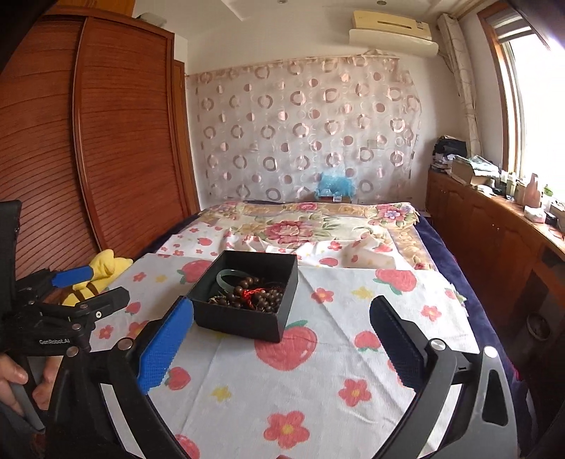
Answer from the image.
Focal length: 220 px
what is distance of point <221, 202> to the camera
A rough figure will do. Spell it out. Answer: Two thousand three hundred seventy-one millimetres
what is distance of point <403, 172> to the camera
A rough figure will do. Spell it out. Answer: One thousand eight hundred six millimetres
what is distance of point <184, 228> to the camera
A rough figure will do. Spell it out. Answer: One thousand one hundred eighty millimetres
what is distance of point <316, 141> to the camera
A rough figure will do. Spell it out. Answer: One thousand nine hundred fifteen millimetres
what is distance of point <254, 290> to the camera
A rough figure will do. Spell it out. Answer: Two hundred eighty-six millimetres
what is distance of point <414, 314> to the camera
A rough figure will do. Spell it out. Answer: Two hundred sixty-one millimetres
